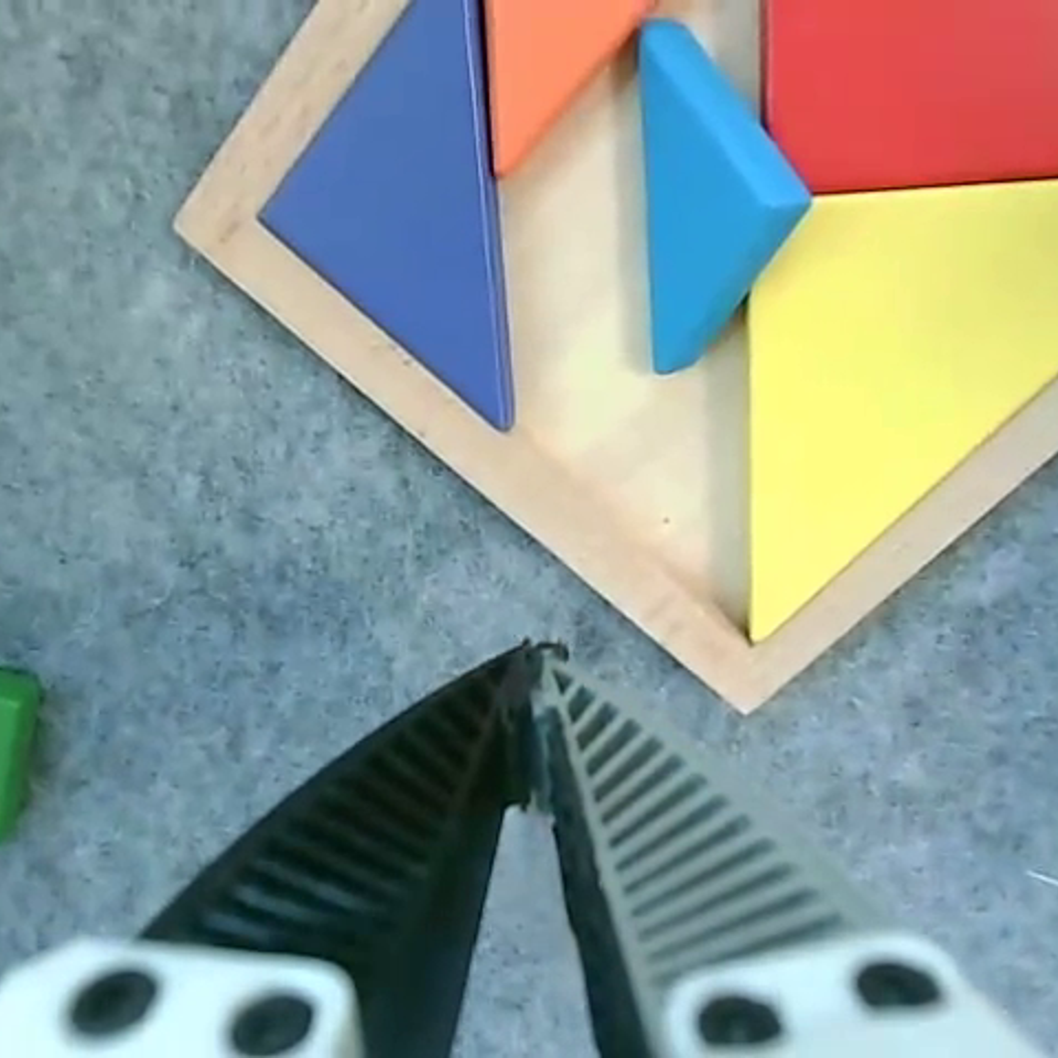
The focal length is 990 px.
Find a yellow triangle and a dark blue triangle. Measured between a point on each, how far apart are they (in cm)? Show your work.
Yellow triangle: at (915, 314), depth ≈ 14.2 cm
Dark blue triangle: at (386, 203), depth ≈ 14.4 cm
Offset in the image plane ≈ 7.7 cm
Depth offset = 14.4 - 14.2 = 0.2 cm
Total distance = √(offset in the image plane² + depth offset²) = √(7.7² + 0.2²) = 7.7 cm
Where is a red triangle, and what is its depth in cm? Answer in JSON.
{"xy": [887, 93], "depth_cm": 13.2}
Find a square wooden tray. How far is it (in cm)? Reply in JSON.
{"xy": [622, 461], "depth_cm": 16.2}
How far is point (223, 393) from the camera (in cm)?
16.7
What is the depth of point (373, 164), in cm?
14.3
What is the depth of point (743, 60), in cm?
13.9
